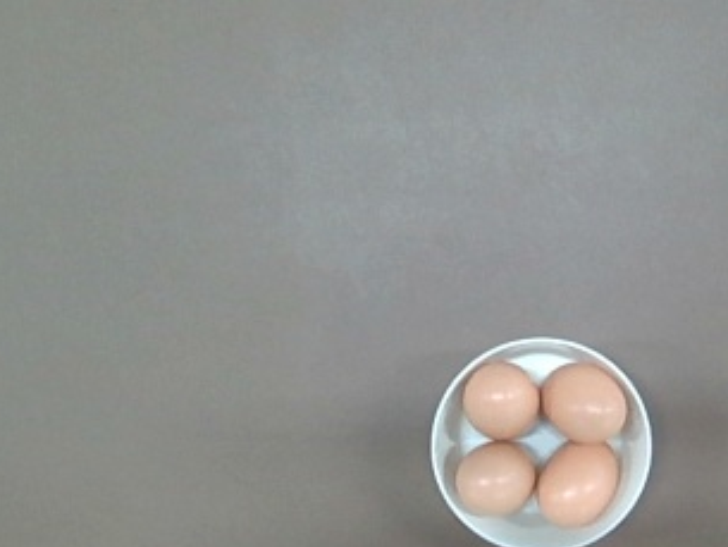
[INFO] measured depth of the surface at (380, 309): 548 mm
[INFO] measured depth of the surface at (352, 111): 549 mm
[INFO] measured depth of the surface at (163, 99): 568 mm
